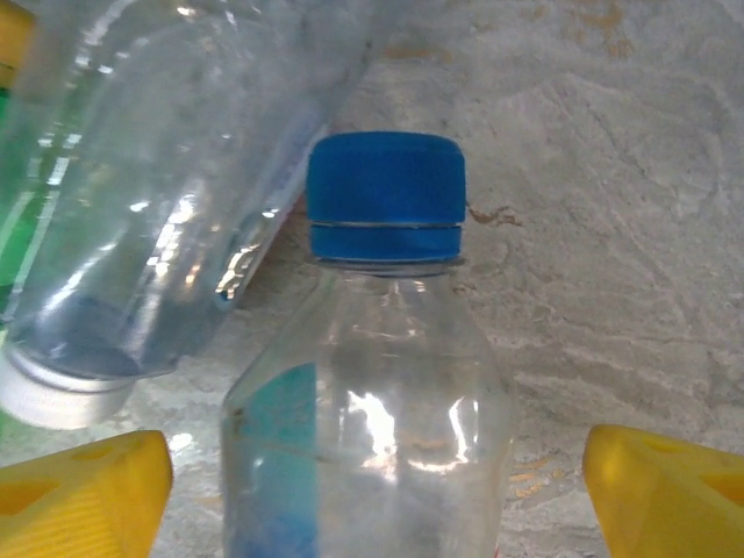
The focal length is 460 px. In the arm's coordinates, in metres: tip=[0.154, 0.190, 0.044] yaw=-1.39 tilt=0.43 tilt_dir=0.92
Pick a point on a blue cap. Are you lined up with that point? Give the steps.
Blue cap: at (386, 191)
Spot straight below the gripper: (410, 398)
Gap right in the image ≈ 0.004 m
Gap up in the image ≈ 0.052 m
Image right, in the arm's axes = (cos(yaw), sin(yaw)) = (cos(-1.39), sin(-1.39)) = (0.180, -0.984)
Image up, in the arm's axes = (-sin(yaw), cos(yaw)) = (0.984, 0.180)
Move = gap right × image right + gap up × image up = 0.004 × (0.180, -0.984) + 0.052 × (0.984, 0.180) = (0.052, 0.005) m
Goal = tip + move = (0.154, 0.190) + (0.052, 0.005) = (0.206, 0.195) m
Length of the move = √(0.052² + 0.005²) = 0.052 m
Lined up (within 0.02 m)? 0.052 ≥ 0.02, so no
